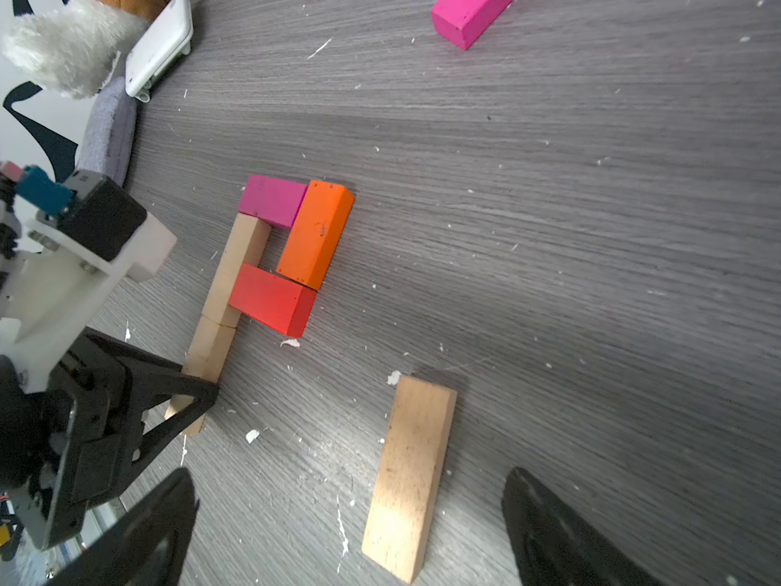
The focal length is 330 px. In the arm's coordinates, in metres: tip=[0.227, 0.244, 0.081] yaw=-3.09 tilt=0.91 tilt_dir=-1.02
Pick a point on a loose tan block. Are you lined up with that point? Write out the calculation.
Loose tan block: pixel (410, 477)
Going straight down, the gripper lands at: (423, 458)
Gap right in the image ≈ -0.006 m
Gap up in the image ≈ -0.008 m
Image right, in the arm's axes = (cos(yaw), sin(yaw)) = (cos(-3.09), sin(-3.09)) = (-0.999, -0.052)
Image up, in the arm's axes = (-sin(yaw), cos(yaw)) = (0.052, -0.999)
Move = gap right × image right + gap up × image up = -0.006 × (-0.999, -0.052) + (-0.008) × (0.052, -0.999) = (0.006, 0.008) m
Goal = tip + move = (0.227, 0.244) + (0.006, 0.008) = (0.233, 0.252) m
Distance to move = √(0.006² + 0.008²) = 0.010 m
Lined up (within 0.02 m)? 0.010 < 0.02, so yes
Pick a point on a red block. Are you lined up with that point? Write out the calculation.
Red block: pixel (273, 300)
Going straight down, the gripper lands at: (423, 458)
Gap right in the image ≈ -0.092 m
Gap up in the image ≈ 0.078 m
Image right, in the arm's axes = (cos(yaw), sin(yaw)) = (cos(-3.09), sin(-3.09)) = (-0.999, -0.052)
Image up, in the arm's axes = (-sin(yaw), cos(yaw)) = (0.052, -0.999)
Move = gap right × image right + gap up × image up = -0.092 × (-0.999, -0.052) + 0.078 × (0.052, -0.999) = (0.096, -0.073) m
Goal = tip + move = (0.227, 0.244) + (0.096, -0.073) = (0.323, 0.171) m
Distance to move = √(0.096² + (-0.073)²) = 0.121 m
Lined up (within 0.02 m)? 0.121 ≥ 0.02, so no
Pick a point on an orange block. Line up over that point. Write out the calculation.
Orange block: pixel (315, 233)
Going straight down, the gripper lands at: (423, 458)
Gap right in the image ≈ -0.059 m
Gap up in the image ≈ 0.112 m
Image right, in the arm's axes = (cos(yaw), sin(yaw)) = (cos(-3.09), sin(-3.09)) = (-0.999, -0.052)
Image up, in the arm's axes = (-sin(yaw), cos(yaw)) = (0.052, -0.999)
Move = gap right × image right + gap up × image up = -0.059 × (-0.999, -0.052) + 0.112 × (0.052, -0.999) = (0.065, -0.109) m
Goal = tip + move = (0.227, 0.244) + (0.065, -0.109) = (0.292, 0.135) m
Distance to move = √(0.065² + (-0.109)²) = 0.127 m
Lined up to begin with (within 0.02 m)? 0.127 ≥ 0.02, so no
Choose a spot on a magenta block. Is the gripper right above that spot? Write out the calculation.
Magenta block: pixel (273, 200)
Going straight down, the gripper lands at: (423, 458)
Gap right in the image ≈ -0.097 m
Gap up in the image ≈ 0.144 m
Image right, in the arm's axes = (cos(yaw), sin(yaw)) = (cos(-3.09), sin(-3.09)) = (-0.999, -0.052)
Image up, in the arm's axes = (-sin(yaw), cos(yaw)) = (0.052, -0.999)
Move = gap right × image right + gap up × image up = -0.097 × (-0.999, -0.052) + 0.144 × (0.052, -0.999) = (0.104, -0.139) m
Goal = tip + move = (0.227, 0.244) + (0.104, -0.139) = (0.331, 0.105) m
Distance to move = √(0.104² + (-0.139)²) = 0.174 m
Lined up (within 0.02 m)? 0.174 ≥ 0.02, so no
